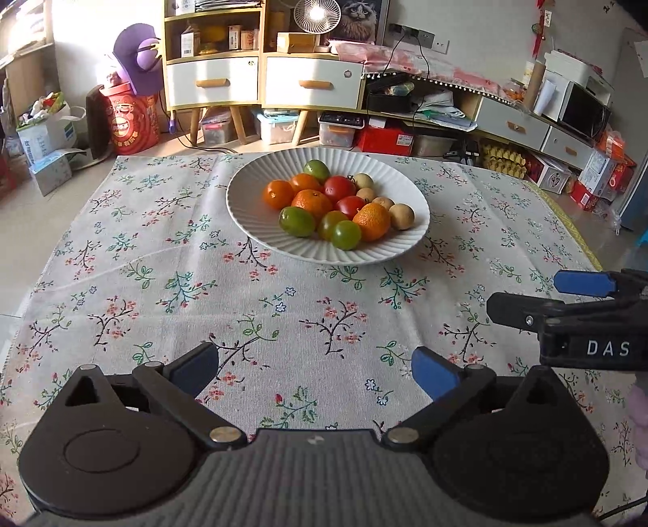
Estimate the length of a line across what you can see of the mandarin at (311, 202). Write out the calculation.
Actual size ≈ 3.5 cm
Opposite edges: (297, 193), (326, 213)
Apparent size = √((326 − 297)² + (213 − 193)²) = 35 px
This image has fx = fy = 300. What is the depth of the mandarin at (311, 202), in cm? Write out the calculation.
Distance = focal length × actual size / apparent size = 300 × 3.5 / 35 = 30.0 cm
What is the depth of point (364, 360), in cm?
22.7
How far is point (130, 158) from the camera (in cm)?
40.3
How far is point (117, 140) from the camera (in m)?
1.044
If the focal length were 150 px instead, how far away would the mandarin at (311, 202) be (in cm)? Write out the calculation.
Distance = focal length × actual size / apparent size = 150 × 3.5 / 35 = 15.0 cm
